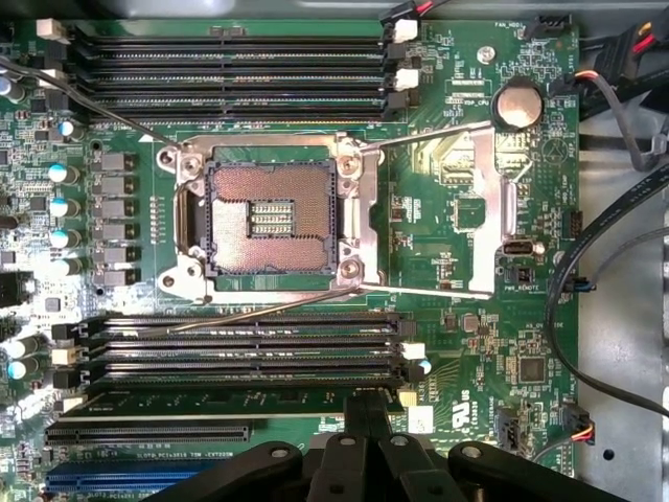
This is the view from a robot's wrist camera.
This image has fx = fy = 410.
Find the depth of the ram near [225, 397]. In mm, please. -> 177 millimeters.
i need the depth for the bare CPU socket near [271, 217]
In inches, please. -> 7.4 inches.
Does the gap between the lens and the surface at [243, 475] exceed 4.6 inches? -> No.
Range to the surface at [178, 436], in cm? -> 18.5 centimeters.
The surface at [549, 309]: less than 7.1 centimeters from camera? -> No.
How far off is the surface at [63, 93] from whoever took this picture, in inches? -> 6.6 inches.
